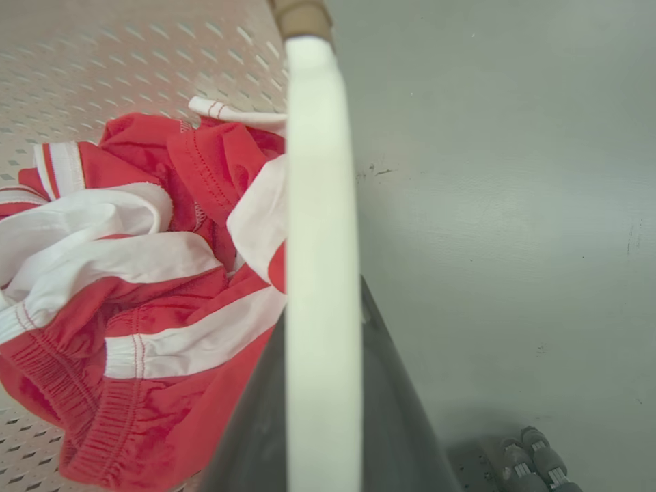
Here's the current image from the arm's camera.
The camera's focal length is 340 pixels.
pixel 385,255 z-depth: 13.6 inches
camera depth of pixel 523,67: 12.5 inches
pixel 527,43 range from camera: 12.5 inches
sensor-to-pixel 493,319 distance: 12.3 inches
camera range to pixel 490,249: 12.6 inches
